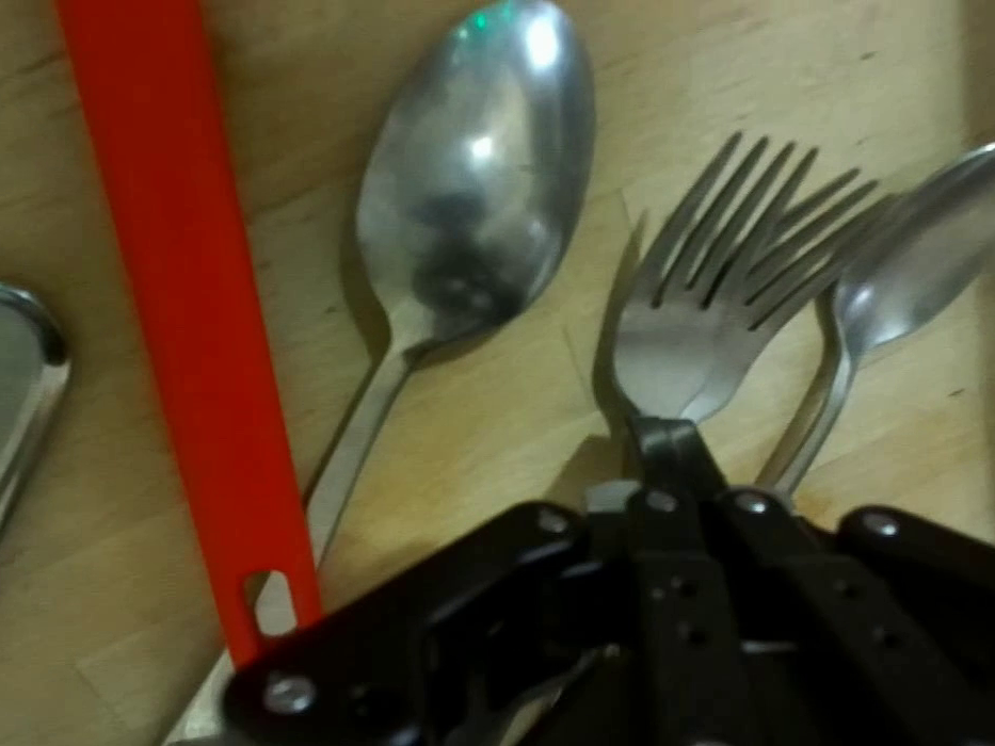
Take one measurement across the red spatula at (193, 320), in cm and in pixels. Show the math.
Physical size ≈ 2.0 cm
Edge pixels: (143, 333), (258, 305)
Apparent size = √((258 - 143)² + (333 - 305)²) = 118 px
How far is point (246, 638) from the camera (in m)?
0.16
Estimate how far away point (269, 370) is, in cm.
14.3
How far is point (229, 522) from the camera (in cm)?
15.0
